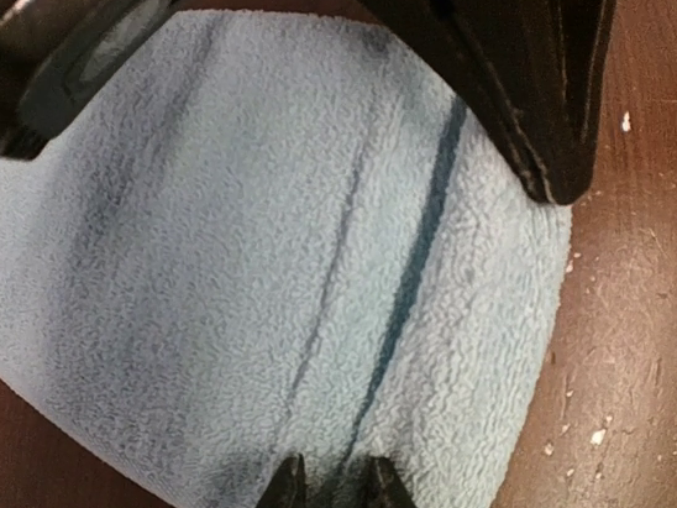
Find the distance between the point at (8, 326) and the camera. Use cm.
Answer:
The depth is 11.5 cm.
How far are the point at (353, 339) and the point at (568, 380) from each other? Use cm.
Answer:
That's roughly 6.2 cm.
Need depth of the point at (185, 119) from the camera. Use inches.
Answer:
The point at (185, 119) sits about 4.8 in away.
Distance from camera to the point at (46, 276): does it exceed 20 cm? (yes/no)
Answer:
No.
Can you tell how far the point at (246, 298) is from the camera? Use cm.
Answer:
Maybe 10.5 cm.
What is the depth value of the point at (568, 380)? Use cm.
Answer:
I'd say 9.9 cm.
